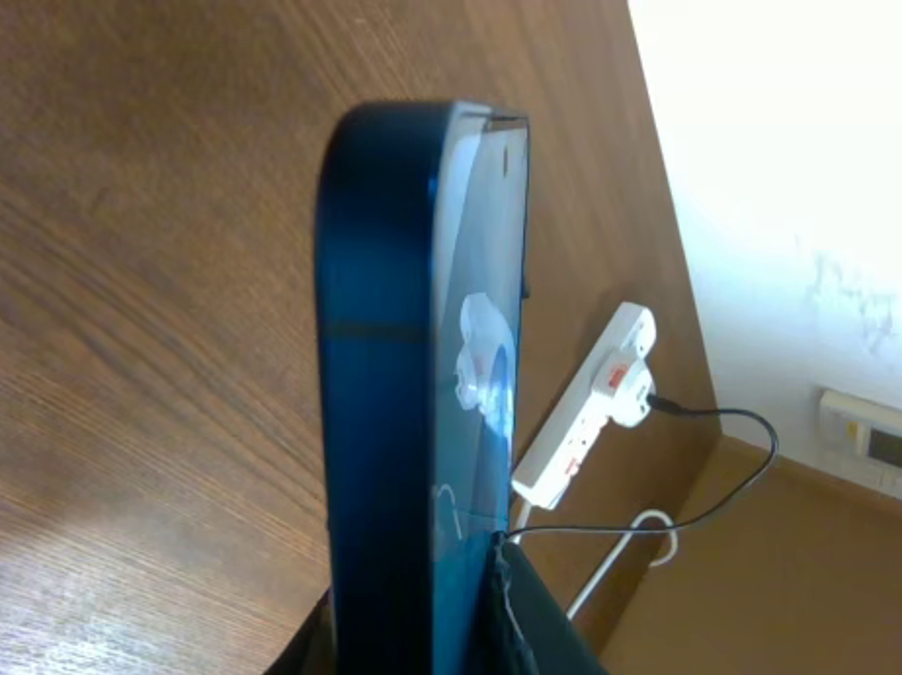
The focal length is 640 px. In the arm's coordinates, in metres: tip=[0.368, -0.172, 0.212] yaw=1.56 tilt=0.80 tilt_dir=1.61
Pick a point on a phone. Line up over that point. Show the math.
Phone: pixel (424, 186)
Where the gripper would land: (14, 267)
Offset right in the image: about -0.018 m, after correcting for the viewing angle (in raw pixels, the point is right of the landing spot)
Offset up in the image: about 0.062 m
Image right, in the arm's axes = (cos(yaw), sin(yaw)) = (cos(1.56), sin(1.56)) = (0.011, 1.000)
Image up, in the arm's axes = (-sin(yaw), cos(yaw)) = (-1.000, 0.011)
Move = offset right * image right + offset up * image up = -0.018 * (0.011, 1.000) + 0.062 * (-1.000, 0.011) = (-0.062, -0.017) m
Goal = tip + move = (0.368, -0.172) + (-0.062, -0.017) = (0.306, -0.189) m
Distance to move = sqrt((-0.062)^2 + (-0.017)^2) = 0.064 m
Lined up to begin with (within 0.02 m)? 0.064 >= 0.02, so no
